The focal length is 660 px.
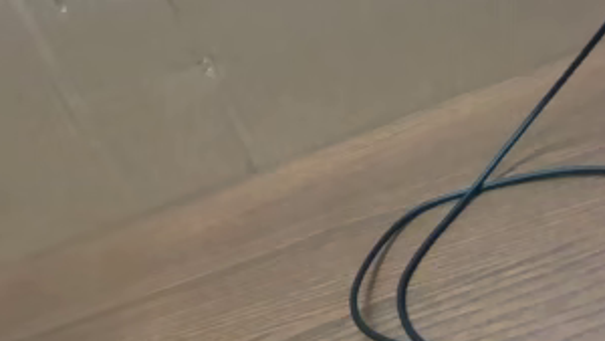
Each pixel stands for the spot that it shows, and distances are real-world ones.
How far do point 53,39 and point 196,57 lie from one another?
140mm

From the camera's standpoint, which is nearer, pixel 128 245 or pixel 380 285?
pixel 380 285

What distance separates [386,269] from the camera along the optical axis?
1.415 ft

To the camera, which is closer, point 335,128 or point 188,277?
point 188,277

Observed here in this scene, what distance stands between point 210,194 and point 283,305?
23.9 centimetres

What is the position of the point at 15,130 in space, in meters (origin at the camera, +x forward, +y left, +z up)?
(0.661, 0.297, 0.041)

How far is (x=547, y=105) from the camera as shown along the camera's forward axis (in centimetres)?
52.8

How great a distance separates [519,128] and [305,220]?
179mm

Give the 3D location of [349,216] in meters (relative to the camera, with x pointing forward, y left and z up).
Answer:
(0.507, -0.036, -0.036)

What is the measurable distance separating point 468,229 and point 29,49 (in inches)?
17.58

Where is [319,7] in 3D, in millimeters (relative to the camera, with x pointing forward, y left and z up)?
(587, -14, 145)

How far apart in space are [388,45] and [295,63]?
0.086 meters

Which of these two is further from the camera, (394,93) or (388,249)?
(394,93)

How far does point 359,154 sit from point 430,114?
0.246 feet

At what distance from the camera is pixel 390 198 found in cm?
50.5

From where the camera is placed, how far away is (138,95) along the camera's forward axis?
25.02 inches

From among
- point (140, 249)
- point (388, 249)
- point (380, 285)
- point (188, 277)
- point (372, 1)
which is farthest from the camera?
point (140, 249)

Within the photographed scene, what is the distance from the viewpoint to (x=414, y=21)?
1.924ft

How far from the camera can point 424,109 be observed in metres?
0.618

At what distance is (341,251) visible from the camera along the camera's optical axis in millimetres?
472

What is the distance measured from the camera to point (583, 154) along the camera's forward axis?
449 mm

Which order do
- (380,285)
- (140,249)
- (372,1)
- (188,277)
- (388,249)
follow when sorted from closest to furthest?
1. (380,285)
2. (388,249)
3. (188,277)
4. (372,1)
5. (140,249)

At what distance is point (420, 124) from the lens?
59.4 cm
